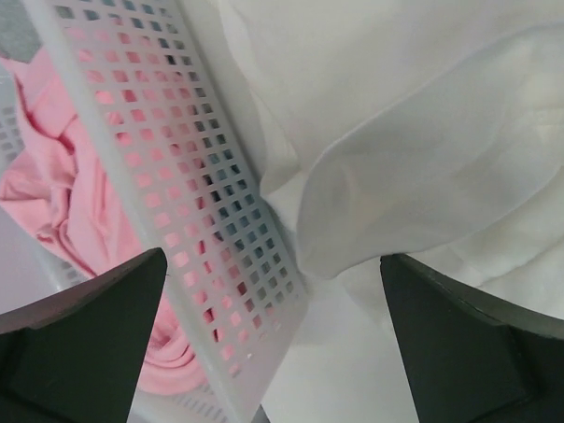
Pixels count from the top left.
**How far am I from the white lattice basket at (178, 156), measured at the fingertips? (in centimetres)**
8.2 centimetres

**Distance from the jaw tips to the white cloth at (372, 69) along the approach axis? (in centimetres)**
7.9 centimetres

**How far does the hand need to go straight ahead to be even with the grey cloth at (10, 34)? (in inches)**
6.3 inches

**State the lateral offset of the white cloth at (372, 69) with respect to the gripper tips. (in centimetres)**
right 4.7 centimetres

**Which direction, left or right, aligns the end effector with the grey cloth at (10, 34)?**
left

